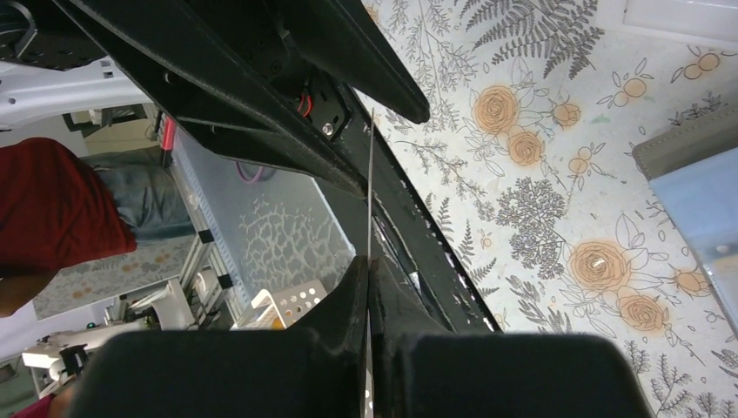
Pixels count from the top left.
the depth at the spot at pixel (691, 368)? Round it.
Roughly 10 inches.
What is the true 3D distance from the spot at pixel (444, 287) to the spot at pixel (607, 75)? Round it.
Around 9 inches, point to point.
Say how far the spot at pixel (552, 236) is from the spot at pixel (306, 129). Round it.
Around 10 inches.
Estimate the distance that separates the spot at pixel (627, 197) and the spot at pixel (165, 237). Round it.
Estimated: 51 inches.
